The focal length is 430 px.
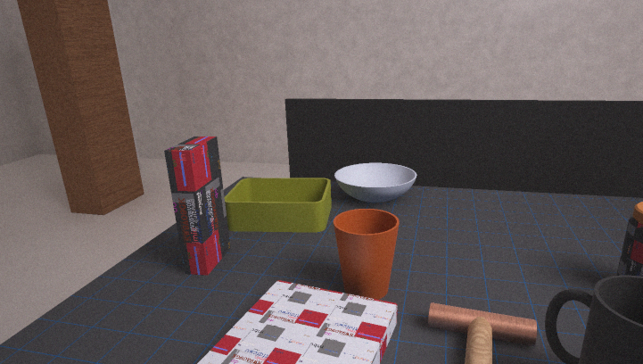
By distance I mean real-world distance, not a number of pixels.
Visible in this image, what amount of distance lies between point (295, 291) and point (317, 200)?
0.35 metres

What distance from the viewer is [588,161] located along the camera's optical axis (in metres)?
1.16

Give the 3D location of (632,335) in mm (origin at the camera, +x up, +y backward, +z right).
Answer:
(-111, -302, 225)

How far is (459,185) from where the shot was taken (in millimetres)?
1276

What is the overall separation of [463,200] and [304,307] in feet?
1.60

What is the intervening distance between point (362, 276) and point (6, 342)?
0.41 m

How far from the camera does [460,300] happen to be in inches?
20.87

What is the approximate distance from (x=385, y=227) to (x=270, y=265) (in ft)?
0.61

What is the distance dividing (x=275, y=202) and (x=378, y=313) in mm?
314

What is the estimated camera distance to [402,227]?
2.428 ft

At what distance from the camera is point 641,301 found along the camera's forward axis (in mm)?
360

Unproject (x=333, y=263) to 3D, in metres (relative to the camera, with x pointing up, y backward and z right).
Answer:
(-0.121, -0.632, 0.019)

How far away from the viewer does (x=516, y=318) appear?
450 millimetres

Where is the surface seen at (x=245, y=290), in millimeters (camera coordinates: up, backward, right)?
(-144, -573, -101)

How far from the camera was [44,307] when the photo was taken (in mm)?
1634

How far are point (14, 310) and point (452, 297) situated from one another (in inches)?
68.15

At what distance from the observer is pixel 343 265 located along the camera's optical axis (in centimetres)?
53.3

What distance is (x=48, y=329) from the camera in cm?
51.1
